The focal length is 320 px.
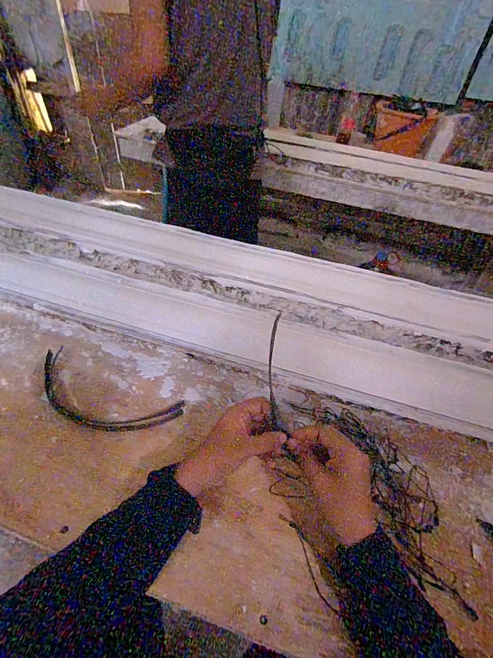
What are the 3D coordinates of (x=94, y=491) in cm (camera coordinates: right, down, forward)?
(-18.7, 20.0, 39.8)

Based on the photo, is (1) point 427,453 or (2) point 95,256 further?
(2) point 95,256

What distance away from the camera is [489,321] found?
579mm

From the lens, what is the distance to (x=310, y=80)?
6.388 ft

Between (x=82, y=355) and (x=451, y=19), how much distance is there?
239.8cm

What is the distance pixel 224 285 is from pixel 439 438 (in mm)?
436

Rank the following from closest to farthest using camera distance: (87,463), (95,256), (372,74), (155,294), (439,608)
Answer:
(439,608) → (87,463) → (155,294) → (95,256) → (372,74)

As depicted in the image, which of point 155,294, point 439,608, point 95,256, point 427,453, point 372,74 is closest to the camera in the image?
point 439,608

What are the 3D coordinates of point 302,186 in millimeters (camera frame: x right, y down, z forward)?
(232, -592, 1339)

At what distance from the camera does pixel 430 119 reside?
1.473 m

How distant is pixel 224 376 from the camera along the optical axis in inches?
20.72

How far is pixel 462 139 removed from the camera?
1480mm

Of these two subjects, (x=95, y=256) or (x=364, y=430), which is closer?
(x=364, y=430)

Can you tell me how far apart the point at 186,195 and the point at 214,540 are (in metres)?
1.025

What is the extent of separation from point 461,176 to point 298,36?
4.529 ft

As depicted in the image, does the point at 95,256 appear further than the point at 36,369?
Yes

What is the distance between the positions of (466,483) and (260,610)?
1.034ft

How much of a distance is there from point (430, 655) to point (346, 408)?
0.273 meters

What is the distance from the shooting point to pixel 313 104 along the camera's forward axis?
1997 mm

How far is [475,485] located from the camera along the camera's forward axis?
43.9 cm

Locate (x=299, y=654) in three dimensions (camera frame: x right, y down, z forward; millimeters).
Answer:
(51, 314, 311)

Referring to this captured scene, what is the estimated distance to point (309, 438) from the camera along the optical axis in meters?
0.463

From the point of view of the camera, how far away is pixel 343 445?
1.505 ft
